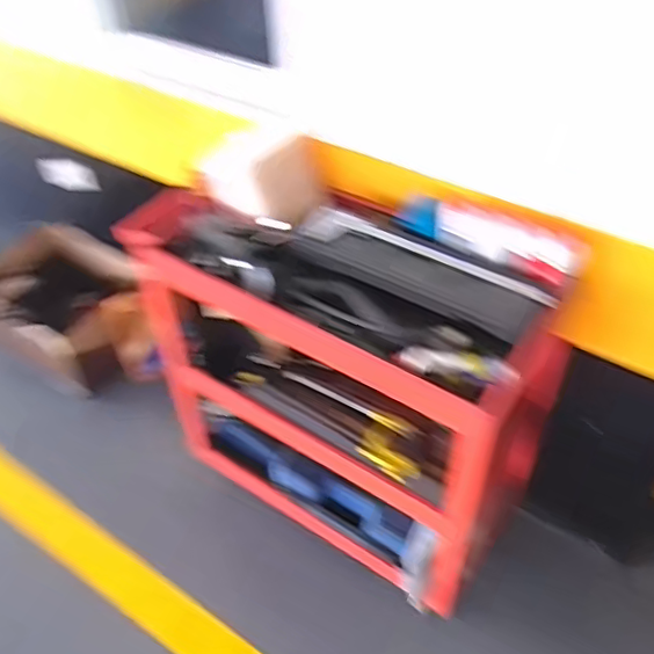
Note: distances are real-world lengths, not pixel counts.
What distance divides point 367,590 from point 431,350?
0.955 m

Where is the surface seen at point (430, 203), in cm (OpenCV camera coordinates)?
(18.1, -21.5, 117.6)

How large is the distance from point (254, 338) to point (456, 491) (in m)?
0.534

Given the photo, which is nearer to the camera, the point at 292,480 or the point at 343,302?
the point at 343,302

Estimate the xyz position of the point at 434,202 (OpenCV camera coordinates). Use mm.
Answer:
(187, -217, 1175)

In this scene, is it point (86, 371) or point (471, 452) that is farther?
point (86, 371)

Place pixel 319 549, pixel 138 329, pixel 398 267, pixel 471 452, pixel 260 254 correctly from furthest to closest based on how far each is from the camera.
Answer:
pixel 138 329
pixel 319 549
pixel 260 254
pixel 398 267
pixel 471 452

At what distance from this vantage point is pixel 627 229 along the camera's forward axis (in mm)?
1534

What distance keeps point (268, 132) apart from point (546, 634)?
128.1cm

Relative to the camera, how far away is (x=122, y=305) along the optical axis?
194.0 cm

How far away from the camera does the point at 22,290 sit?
7.503ft

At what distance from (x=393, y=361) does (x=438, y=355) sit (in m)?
0.070

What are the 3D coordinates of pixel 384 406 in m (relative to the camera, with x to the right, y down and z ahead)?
(0.114, 0.158, 1.339)

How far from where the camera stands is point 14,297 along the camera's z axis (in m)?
2.226

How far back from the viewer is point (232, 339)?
1.403 metres

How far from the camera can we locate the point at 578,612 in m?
1.498

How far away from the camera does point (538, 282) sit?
1.095 m

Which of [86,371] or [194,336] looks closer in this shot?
[194,336]

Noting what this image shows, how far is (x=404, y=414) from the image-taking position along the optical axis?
1.320 meters

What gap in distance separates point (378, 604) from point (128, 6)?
1.690 metres

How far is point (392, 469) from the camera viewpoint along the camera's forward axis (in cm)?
119.6

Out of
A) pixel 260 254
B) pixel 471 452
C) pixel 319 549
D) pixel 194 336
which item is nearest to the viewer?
pixel 471 452

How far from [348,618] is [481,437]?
38.25 inches
